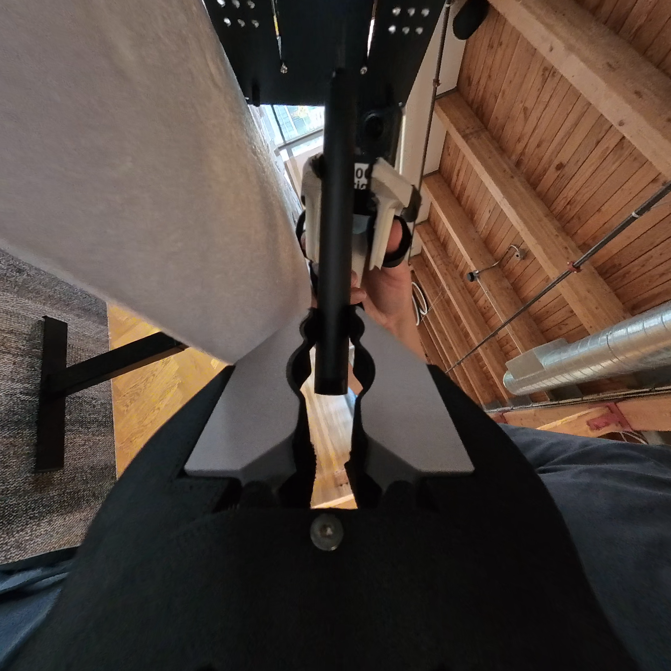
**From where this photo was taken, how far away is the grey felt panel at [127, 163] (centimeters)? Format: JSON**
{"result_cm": 6}

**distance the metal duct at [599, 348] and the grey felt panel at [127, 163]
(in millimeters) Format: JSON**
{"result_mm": 2866}

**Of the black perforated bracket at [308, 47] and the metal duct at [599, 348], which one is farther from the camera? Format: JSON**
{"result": "metal duct"}

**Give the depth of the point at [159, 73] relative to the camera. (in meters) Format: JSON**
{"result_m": 0.07}

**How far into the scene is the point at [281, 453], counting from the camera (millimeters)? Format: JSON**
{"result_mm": 68}

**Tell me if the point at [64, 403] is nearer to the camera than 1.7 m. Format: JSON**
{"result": true}

